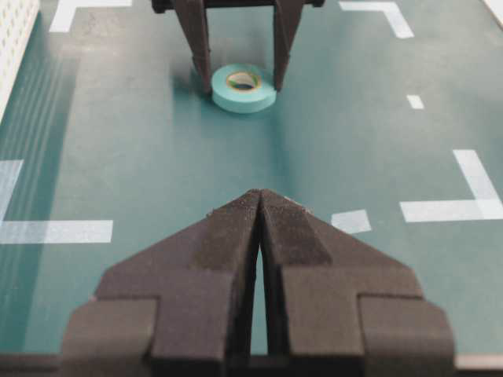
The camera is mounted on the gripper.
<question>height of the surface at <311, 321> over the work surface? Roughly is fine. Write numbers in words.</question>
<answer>Two hundred one millimetres</answer>
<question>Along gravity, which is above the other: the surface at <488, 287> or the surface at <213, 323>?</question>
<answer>The surface at <213, 323></answer>
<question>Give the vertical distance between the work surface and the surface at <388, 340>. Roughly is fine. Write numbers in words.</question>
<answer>Two hundred two millimetres</answer>
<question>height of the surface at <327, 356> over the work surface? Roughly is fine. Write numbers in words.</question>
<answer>Two hundred one millimetres</answer>
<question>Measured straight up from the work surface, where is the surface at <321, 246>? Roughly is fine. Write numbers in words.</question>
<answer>One hundred ninety millimetres</answer>
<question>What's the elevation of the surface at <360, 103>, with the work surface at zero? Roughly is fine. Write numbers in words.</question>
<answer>Zero millimetres</answer>
